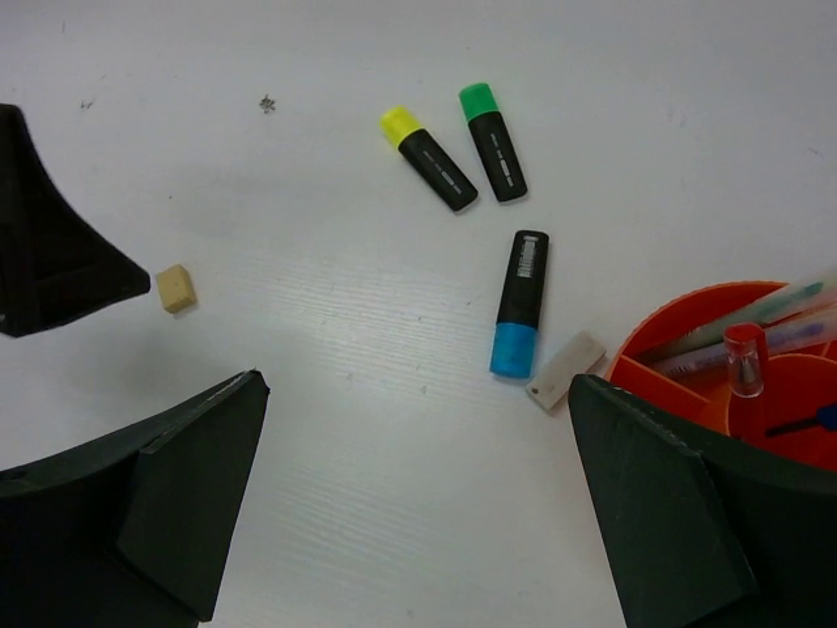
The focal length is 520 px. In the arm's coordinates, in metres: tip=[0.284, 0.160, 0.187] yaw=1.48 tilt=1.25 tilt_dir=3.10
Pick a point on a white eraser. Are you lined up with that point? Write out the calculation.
White eraser: pixel (582, 352)
Spot straight below the gripper: (468, 459)
Offset right in the picture ≈ 0.075 m
Offset up in the picture ≈ 0.062 m
Picture right, in the arm's axes = (cos(yaw), sin(yaw)) = (cos(1.48), sin(1.48)) = (0.091, 0.996)
Picture up, in the arm's axes = (-sin(yaw), cos(yaw)) = (-0.996, 0.091)
Move = offset right × picture right + offset up × picture up = 0.075 × (0.091, 0.996) + 0.062 × (-0.996, 0.091) = (-0.055, 0.080) m
Goal = tip + move = (0.284, 0.160) + (-0.055, 0.080) = (0.229, 0.240) m
Length of the move = √((-0.055)² + 0.080²) = 0.097 m
Lined up (within 0.02 m)? 0.097 ≥ 0.02, so no
